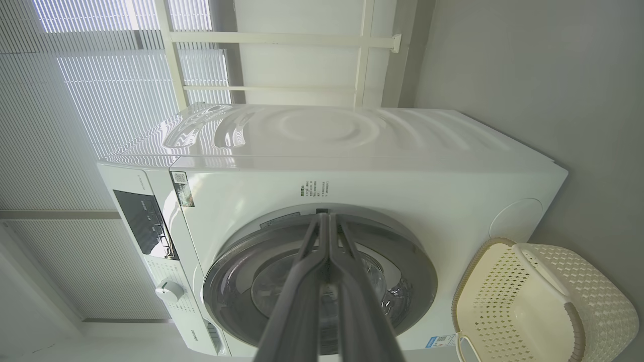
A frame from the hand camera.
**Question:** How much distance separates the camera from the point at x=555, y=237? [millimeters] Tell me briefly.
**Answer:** 478mm, roughly.

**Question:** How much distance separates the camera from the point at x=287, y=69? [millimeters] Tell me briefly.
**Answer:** 1299mm, roughly.

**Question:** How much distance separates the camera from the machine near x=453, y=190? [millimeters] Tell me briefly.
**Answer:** 434mm, roughly.

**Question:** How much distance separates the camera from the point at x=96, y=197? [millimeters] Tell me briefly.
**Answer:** 1630mm, roughly.

